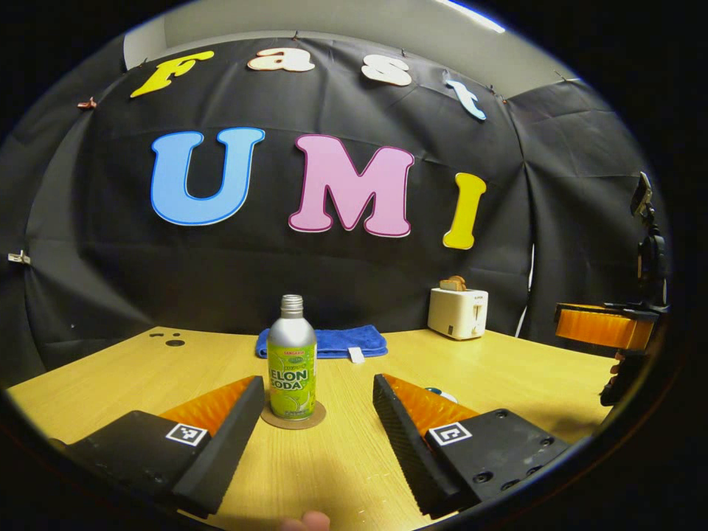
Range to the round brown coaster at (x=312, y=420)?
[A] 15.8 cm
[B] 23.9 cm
[B] 23.9 cm
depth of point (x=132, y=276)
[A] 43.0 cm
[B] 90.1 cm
[A] 43.0 cm
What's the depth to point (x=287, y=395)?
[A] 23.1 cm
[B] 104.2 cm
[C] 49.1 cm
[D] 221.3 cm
[A] 23.1 cm
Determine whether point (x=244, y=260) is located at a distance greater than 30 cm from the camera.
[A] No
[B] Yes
[B] Yes
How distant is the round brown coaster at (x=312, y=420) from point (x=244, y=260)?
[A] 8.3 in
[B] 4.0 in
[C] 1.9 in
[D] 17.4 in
[D] 17.4 in
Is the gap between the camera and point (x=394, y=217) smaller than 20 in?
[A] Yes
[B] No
[B] No
